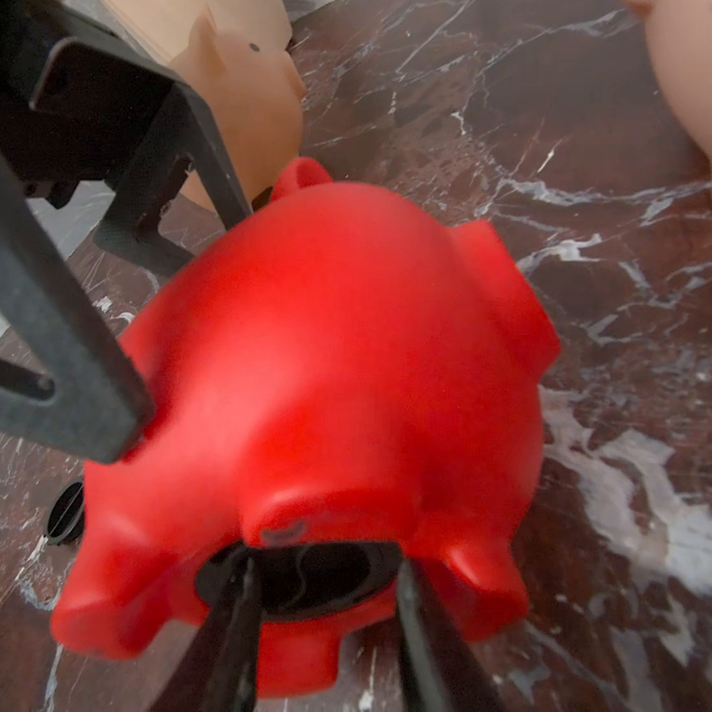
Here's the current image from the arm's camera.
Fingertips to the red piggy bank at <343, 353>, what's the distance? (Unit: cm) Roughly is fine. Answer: 5 centimeters
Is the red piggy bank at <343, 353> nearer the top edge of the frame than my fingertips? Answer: yes
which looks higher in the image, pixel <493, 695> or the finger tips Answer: the finger tips
